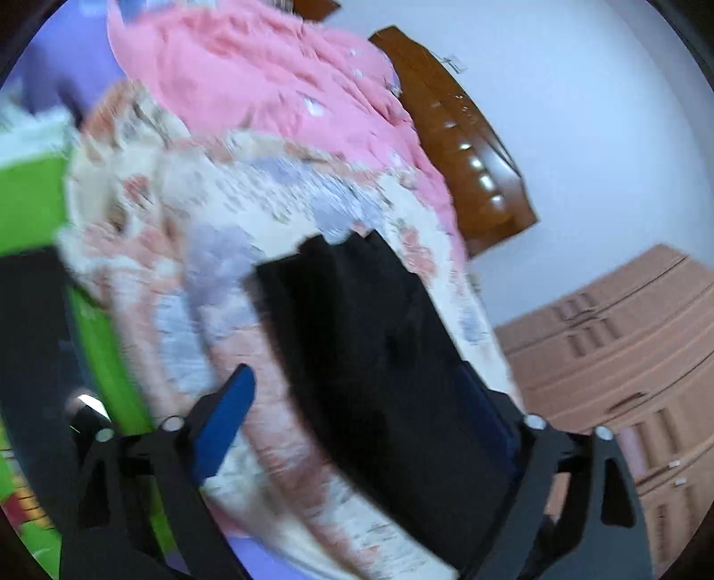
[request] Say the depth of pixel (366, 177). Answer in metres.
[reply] ~0.353 metres
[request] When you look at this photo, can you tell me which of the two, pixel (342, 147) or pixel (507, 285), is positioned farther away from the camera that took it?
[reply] Pixel (507, 285)
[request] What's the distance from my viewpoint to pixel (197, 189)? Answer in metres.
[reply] ~0.143 metres
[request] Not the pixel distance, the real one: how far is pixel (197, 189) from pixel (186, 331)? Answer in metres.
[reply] ~0.087 metres
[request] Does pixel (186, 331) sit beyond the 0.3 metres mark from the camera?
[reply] No
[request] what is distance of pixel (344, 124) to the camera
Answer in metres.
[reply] ~0.523 metres
